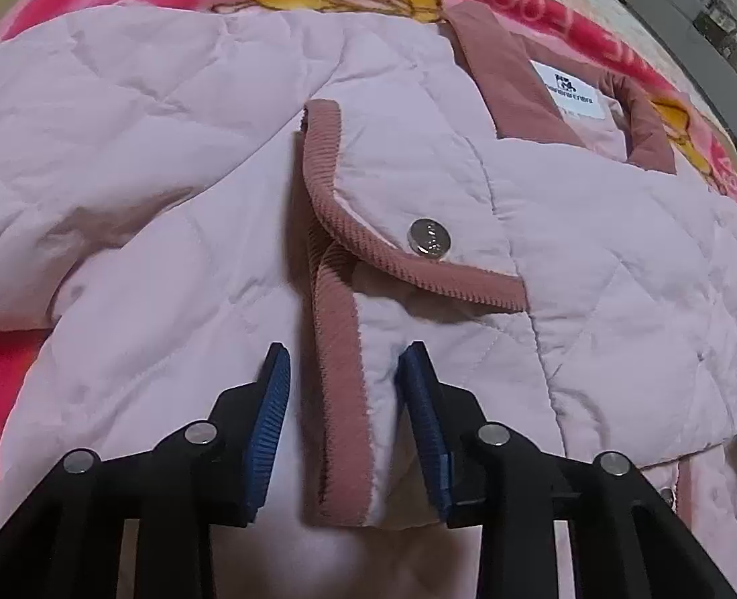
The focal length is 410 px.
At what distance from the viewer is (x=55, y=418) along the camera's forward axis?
92 mm

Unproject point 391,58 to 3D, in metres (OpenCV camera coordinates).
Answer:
(0.016, -0.140, 0.212)

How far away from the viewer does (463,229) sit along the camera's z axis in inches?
5.26

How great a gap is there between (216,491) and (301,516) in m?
0.053

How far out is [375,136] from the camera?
0.469ft

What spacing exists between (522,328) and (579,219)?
0.217ft

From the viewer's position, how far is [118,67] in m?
0.138

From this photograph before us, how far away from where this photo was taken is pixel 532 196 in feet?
0.506

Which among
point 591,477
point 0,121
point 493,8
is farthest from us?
point 493,8

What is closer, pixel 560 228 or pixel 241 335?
pixel 241 335

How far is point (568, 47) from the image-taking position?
0.394 metres

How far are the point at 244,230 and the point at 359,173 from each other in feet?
0.147

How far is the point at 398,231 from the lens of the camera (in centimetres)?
12.4

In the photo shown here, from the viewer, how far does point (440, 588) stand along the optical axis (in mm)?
110

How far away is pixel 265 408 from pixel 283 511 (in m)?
0.041

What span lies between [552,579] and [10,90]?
0.746 feet

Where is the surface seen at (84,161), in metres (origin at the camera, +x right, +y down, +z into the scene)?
(-0.099, -0.046, 0.114)

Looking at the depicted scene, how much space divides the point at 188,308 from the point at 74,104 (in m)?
0.101

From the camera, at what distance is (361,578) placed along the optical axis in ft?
0.347

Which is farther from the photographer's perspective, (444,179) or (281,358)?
(444,179)

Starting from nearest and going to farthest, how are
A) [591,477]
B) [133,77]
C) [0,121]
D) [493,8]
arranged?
[591,477] < [0,121] < [133,77] < [493,8]

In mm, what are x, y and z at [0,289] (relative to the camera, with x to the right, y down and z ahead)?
(-117, 1, 93)
